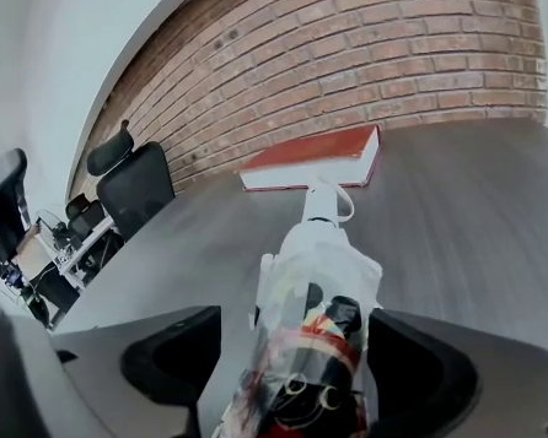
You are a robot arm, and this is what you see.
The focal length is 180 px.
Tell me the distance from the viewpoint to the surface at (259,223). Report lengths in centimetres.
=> About 29.5 cm
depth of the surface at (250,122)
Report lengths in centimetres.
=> About 69.5 cm
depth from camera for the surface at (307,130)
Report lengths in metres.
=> About 0.636 m
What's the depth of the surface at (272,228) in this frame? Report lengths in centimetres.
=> About 26.9 cm
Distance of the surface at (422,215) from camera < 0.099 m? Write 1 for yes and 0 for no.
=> 0
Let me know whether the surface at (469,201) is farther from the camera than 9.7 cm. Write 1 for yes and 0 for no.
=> 1
